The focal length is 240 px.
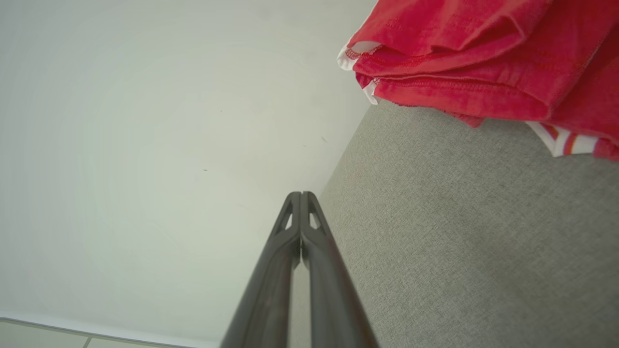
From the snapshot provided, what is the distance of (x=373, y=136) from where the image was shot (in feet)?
1.03

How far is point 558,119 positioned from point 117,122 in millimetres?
673

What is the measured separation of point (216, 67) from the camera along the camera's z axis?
0.46 metres

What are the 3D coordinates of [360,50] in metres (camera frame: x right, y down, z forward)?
(0.040, -0.095, 0.181)

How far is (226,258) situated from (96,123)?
19.25 inches

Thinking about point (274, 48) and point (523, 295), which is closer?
point (523, 295)

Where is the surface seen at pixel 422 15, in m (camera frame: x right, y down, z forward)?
(0.072, -0.101, 0.147)

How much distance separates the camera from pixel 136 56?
1.458ft

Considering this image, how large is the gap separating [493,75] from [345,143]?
447 mm

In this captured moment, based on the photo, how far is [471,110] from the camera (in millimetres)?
120

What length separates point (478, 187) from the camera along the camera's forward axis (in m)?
0.15

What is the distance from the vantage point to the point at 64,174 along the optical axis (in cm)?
56.2

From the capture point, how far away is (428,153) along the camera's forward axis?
0.20 metres

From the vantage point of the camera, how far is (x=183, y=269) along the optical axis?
75.3cm

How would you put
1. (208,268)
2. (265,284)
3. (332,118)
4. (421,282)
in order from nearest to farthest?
1. (265,284)
2. (421,282)
3. (332,118)
4. (208,268)

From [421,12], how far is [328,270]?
167 mm

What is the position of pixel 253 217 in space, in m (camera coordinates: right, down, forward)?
(-0.151, 0.121, 0.657)

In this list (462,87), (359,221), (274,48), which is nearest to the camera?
(462,87)

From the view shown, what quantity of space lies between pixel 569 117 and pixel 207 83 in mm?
517

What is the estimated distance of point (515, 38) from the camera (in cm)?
8.7

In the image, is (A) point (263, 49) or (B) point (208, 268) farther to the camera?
(B) point (208, 268)

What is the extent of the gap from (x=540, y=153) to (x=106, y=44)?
2.091 ft

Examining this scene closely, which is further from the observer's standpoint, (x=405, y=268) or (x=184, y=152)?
(x=184, y=152)
